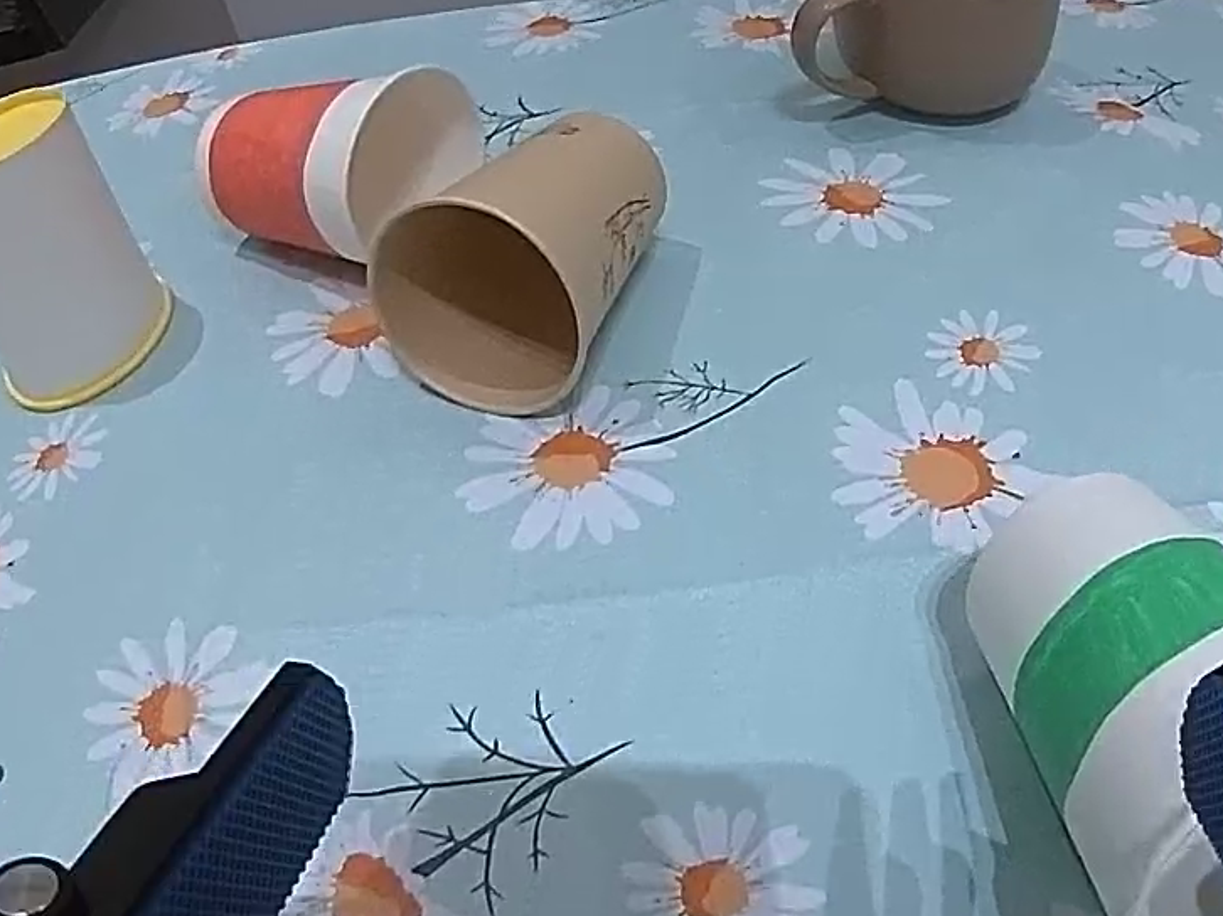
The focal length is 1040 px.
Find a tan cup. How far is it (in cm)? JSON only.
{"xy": [496, 278], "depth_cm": 32.4}
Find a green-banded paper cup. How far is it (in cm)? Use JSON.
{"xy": [1104, 596], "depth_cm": 18.4}
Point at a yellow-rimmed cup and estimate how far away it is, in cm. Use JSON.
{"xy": [74, 308], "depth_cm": 28.5}
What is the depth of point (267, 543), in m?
0.262
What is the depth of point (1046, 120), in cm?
43.0
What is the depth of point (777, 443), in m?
0.293
